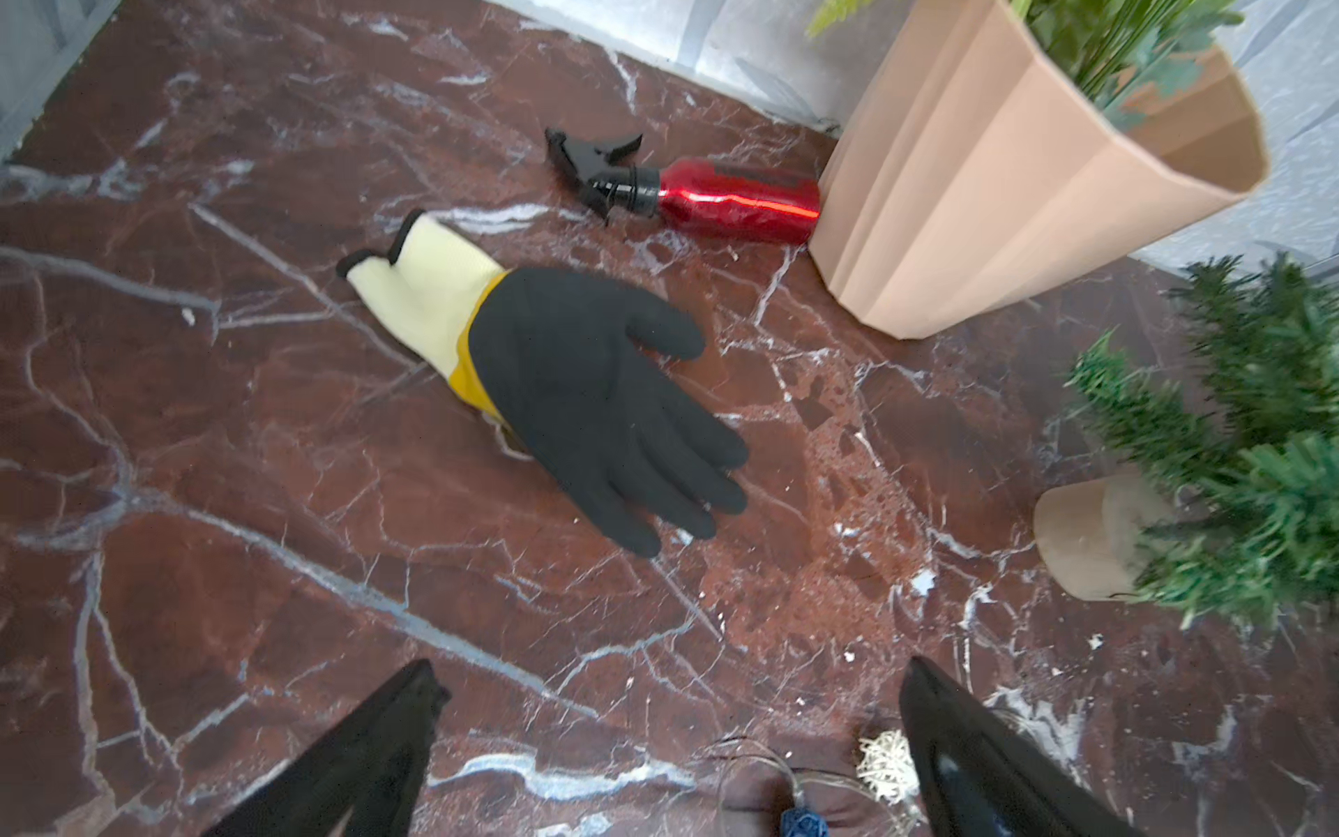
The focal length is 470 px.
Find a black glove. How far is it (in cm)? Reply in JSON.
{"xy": [603, 407], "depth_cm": 25.5}
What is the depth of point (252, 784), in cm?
19.2
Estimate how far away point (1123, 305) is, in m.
0.505
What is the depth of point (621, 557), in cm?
26.3
